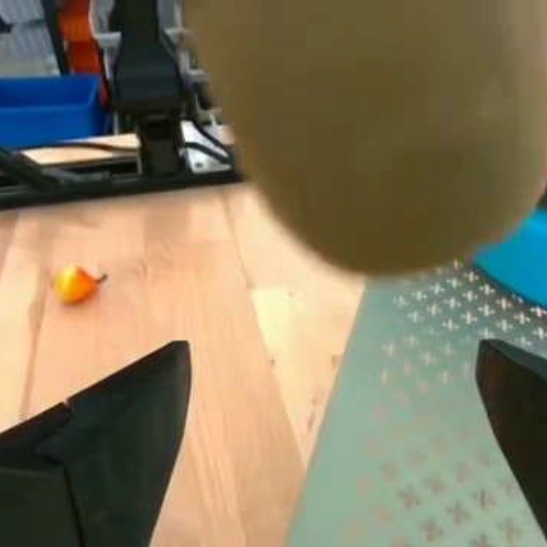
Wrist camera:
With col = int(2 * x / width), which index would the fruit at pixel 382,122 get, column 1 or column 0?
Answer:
column 1
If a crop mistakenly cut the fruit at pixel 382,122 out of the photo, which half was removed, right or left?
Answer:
right
